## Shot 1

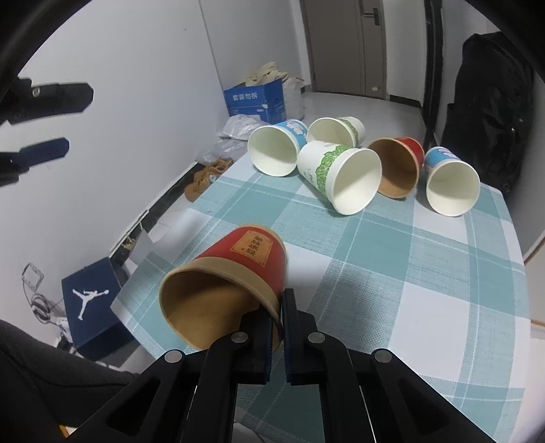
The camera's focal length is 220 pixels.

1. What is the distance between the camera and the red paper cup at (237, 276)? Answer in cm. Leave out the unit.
9.3
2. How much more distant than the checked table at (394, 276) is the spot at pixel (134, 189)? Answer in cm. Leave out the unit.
65.0
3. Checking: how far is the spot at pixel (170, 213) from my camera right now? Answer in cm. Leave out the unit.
95.4
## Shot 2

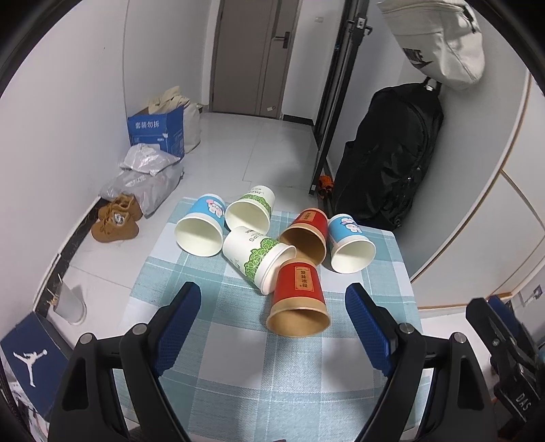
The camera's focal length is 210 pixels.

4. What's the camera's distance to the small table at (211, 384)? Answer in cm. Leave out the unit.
17.5
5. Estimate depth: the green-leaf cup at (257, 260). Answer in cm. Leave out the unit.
23.9
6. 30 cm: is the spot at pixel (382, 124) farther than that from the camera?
yes
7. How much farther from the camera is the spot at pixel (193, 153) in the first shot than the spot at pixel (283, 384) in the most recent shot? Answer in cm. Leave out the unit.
88.0
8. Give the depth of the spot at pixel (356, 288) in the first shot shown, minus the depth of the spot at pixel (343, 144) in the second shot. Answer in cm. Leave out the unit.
-87.8
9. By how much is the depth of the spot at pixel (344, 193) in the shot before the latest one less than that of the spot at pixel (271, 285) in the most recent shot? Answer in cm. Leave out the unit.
3.4
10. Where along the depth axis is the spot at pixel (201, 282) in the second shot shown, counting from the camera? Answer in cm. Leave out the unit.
26.4
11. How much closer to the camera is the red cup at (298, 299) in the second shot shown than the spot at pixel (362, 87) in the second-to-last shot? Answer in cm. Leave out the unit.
162.1
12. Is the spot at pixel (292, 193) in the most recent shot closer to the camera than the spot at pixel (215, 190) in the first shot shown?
no
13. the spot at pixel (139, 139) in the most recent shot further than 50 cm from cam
yes
